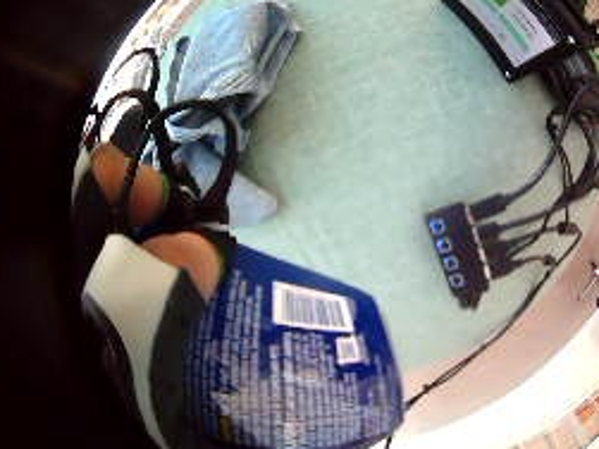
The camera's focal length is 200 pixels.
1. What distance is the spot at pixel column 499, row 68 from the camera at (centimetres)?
Estimated at 6.6 centimetres.
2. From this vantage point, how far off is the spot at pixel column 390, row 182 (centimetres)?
Roughly 15.2 centimetres.
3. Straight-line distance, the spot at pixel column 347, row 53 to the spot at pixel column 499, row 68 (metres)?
About 0.151 metres apart.
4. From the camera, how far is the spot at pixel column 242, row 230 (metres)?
It's 0.236 metres away.
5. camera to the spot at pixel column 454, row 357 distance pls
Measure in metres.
Estimated at 0.186 metres.
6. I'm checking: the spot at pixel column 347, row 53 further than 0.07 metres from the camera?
Yes
